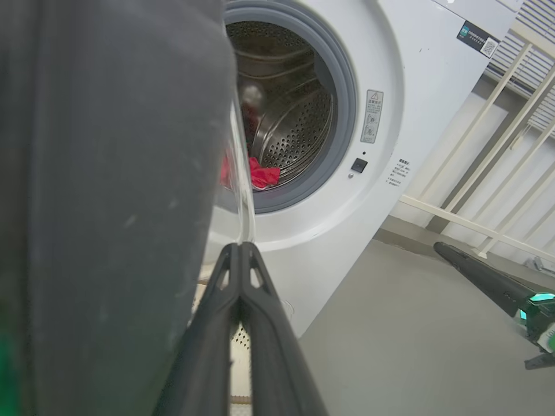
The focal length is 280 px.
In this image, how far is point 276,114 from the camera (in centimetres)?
69.7

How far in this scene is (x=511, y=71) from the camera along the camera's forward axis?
3.380 feet

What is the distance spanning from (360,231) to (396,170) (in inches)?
4.96

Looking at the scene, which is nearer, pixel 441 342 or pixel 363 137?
pixel 363 137

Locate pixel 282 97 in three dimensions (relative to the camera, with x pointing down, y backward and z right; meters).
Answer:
(-0.264, -0.678, 0.012)

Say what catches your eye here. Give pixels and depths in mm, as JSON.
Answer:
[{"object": "white railing", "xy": [514, 145], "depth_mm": 1197}]

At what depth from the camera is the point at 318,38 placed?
39.4cm

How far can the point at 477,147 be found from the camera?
1.230 m

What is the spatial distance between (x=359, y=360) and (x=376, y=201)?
451mm

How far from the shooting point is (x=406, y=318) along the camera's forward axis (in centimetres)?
96.8

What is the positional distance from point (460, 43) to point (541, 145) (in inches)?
44.17

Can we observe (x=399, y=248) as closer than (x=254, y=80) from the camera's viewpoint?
No

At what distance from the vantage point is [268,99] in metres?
0.676

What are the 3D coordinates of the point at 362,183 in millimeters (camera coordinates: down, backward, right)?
(-43, -515, 149)

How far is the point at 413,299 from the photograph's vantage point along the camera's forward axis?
107.8 centimetres

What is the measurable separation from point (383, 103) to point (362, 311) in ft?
2.202

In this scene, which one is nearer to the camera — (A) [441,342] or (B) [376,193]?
(B) [376,193]

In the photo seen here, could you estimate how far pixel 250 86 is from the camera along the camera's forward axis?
2.143 feet
